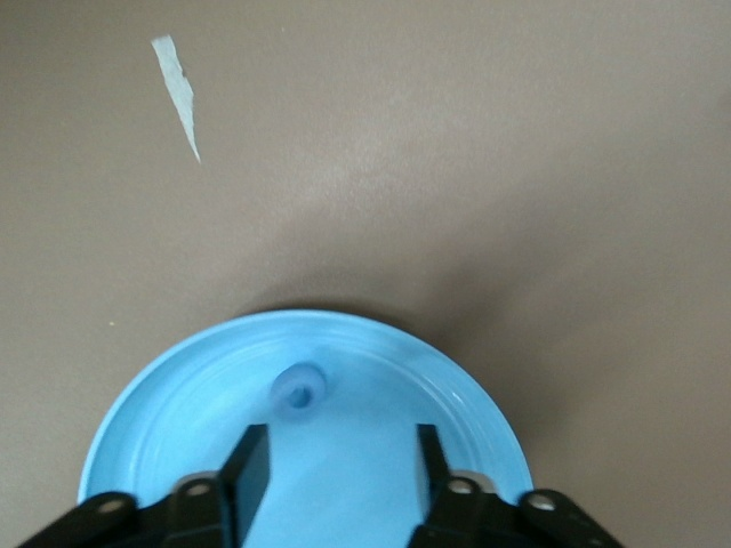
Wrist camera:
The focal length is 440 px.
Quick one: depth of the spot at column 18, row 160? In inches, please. ~7.8 inches
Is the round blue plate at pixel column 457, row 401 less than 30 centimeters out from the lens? yes
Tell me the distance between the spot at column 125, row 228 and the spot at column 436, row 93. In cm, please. ~15.3 centimeters
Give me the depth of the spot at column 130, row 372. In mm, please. ~208 millimeters
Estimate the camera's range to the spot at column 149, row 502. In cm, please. ~20.5 centimeters
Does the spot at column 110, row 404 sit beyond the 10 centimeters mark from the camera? yes
